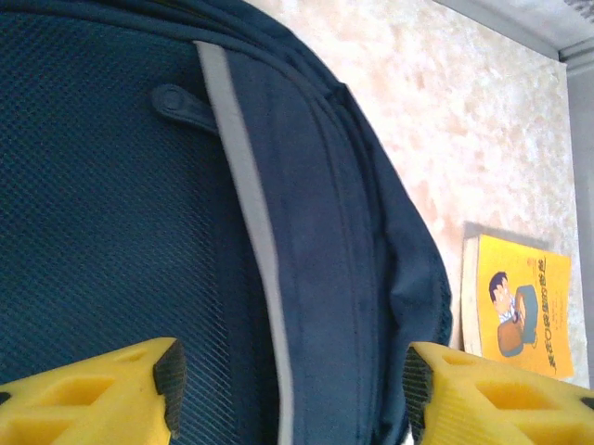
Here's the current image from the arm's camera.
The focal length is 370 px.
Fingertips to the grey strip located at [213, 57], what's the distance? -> 0.112 m.
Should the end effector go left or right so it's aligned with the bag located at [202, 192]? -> Left.
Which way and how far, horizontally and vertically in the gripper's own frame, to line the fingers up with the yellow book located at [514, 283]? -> Right: 0.230 m, down: 0.147 m.
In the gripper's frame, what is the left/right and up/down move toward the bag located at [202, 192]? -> Left: 0.036 m, up: 0.020 m.
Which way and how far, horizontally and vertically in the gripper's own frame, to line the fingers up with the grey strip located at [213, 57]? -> Left: 0.031 m, up: 0.069 m.
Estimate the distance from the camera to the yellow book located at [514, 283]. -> 0.376 m.
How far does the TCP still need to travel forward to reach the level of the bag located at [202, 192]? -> 0.067 m.
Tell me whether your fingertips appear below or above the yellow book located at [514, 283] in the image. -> Below.
